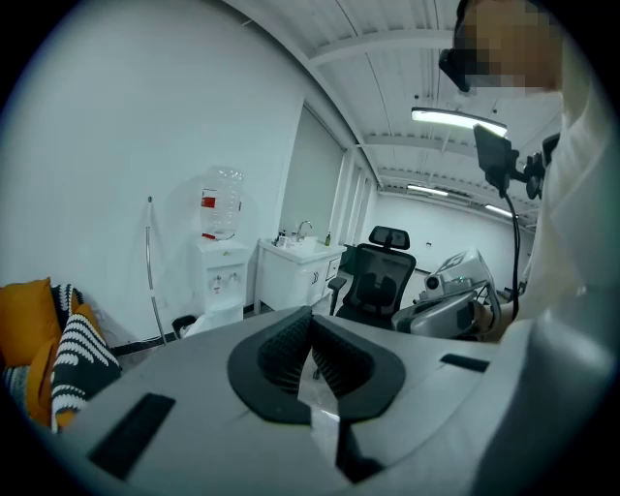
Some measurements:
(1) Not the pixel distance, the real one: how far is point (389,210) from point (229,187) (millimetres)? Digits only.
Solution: 5482
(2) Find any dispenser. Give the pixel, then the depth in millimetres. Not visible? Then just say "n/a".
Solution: (222,276), 812 millimeters
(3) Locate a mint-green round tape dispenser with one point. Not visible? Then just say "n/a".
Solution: n/a
